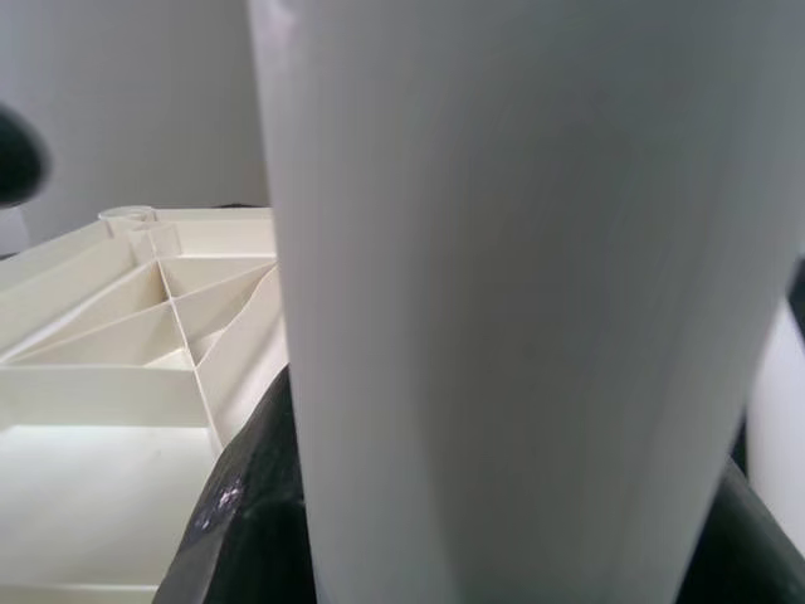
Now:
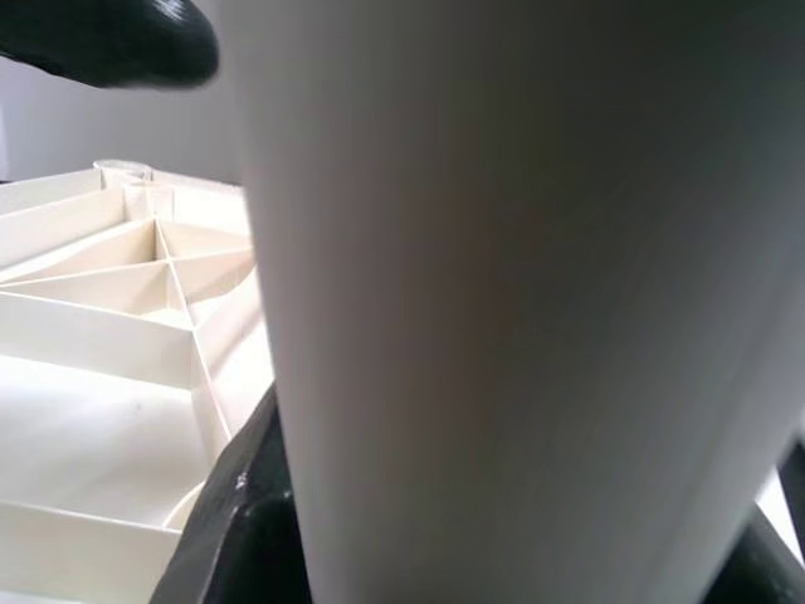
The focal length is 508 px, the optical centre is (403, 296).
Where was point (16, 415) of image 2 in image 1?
[31, 487]
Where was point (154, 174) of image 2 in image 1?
[157, 213]
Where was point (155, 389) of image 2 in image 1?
[165, 435]
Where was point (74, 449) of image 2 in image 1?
[86, 513]
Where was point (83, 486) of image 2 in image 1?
[93, 551]
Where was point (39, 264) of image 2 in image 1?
[54, 327]
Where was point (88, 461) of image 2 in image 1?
[99, 523]
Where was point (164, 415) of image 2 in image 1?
[174, 462]
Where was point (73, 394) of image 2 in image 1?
[86, 455]
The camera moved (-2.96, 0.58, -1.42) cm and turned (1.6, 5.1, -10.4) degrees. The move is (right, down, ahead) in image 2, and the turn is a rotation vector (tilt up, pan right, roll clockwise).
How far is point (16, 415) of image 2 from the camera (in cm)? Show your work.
Match in image 1: (31, 487)
Lens distortion: small
With the camera's turn undone = (31, 487) rotated by (-1.6, -5.1, 10.4) degrees = (-81, 438)
Disparity in x = -81 - 16 = -97 px
Pixels from centre = -81 - 403 = -484 px
Depth = (focal length × move right - pixels from centre × move ahead) / disparity = (508 × (-2.96) - (-484) × (-1.42)) / (-97) = (-1503.68 - 687.28) / (-97) = -2190.96 / (-97) = 22.6 cm
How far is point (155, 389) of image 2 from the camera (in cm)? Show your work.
Match in image 1: (165, 435)
Lens distortion: small
With the camera's turn undone = (165, 435) rotated by (-1.6, -5.1, 10.4) degrees = (81, 405)
Disparity in x = 81 - 155 = -74 px
Pixels from centre = 81 - 403 = -322 px
Depth = (focal length × move right - pixels from centre × move ahead) / disparity = (508 × (-2.96) - (-322) × (-1.42)) / (-74) = (-1503.68 - 457.24) / (-74) = -1960.92 / (-74) = 26.5 cm
